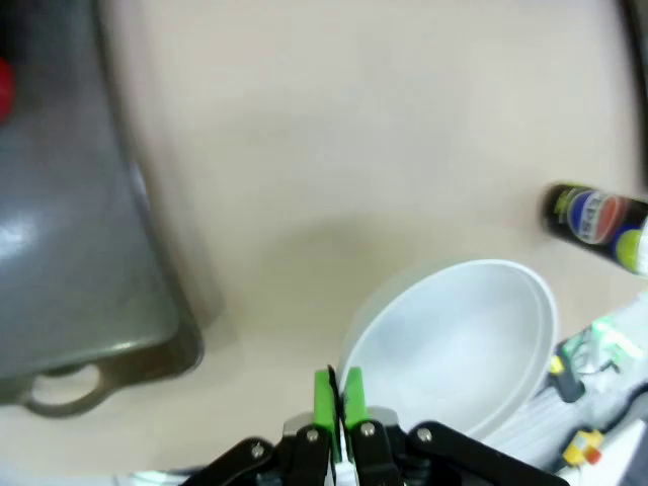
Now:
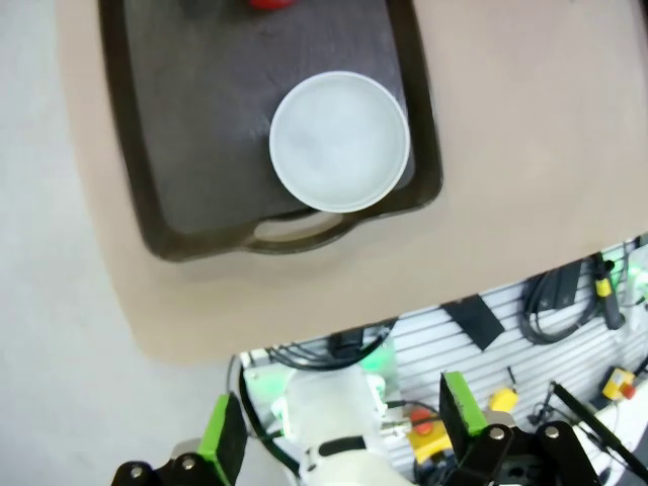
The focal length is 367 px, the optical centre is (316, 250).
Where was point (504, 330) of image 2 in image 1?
hidden
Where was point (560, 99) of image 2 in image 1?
[464, 148]
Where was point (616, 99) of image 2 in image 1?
[574, 125]
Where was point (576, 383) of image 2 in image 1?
[528, 453]
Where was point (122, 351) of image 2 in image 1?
hidden
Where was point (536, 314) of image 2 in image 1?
hidden
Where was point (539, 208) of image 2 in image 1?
hidden
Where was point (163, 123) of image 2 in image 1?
out of view
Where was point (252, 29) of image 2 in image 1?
out of view
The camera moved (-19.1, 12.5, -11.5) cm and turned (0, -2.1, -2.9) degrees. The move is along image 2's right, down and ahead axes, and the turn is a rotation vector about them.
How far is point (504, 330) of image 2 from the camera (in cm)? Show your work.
Match in image 1: hidden, so can't triangulate
Depth by eye: about 59.1 cm
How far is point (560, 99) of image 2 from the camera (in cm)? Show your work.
Match in image 1: (464, 148)
Lens distortion: too large to triangulate
Depth by eye: about 38.6 cm
